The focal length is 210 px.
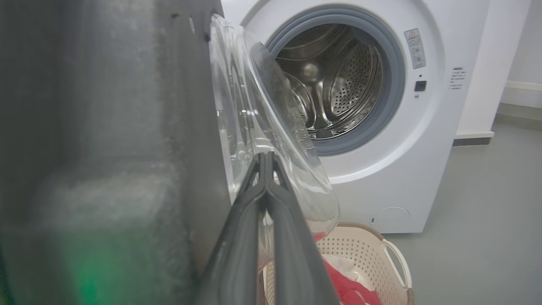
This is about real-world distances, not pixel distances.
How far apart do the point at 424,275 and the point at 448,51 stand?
564 millimetres

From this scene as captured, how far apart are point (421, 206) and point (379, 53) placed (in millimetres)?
444

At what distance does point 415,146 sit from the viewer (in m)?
0.491

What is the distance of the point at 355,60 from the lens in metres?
0.666

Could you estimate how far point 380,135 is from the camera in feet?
1.668

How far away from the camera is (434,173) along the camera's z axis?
520 mm

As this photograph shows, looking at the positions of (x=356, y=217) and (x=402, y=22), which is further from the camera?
(x=356, y=217)

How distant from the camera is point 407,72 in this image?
0.440 m

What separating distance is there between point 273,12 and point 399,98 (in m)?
0.337

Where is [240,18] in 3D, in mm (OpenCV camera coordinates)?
(-57, -259, 411)

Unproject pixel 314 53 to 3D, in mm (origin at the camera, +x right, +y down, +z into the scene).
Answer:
(164, -338, 744)

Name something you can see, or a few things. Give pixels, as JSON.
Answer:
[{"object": "glass bowl", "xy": [275, 140]}]

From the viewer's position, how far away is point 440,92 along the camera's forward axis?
43.3cm

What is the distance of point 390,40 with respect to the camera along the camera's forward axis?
413 millimetres

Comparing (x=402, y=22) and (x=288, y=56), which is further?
(x=288, y=56)

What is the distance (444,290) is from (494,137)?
1107 mm

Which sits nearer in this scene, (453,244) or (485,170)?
(453,244)

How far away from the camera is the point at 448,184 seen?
83.3cm
